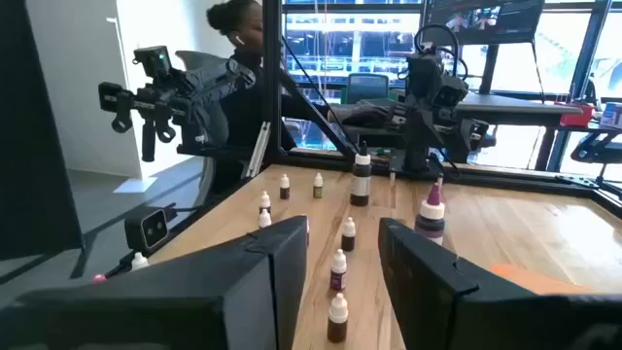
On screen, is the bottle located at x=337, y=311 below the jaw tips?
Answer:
yes
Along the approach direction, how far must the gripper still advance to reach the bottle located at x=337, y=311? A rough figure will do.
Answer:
13 cm
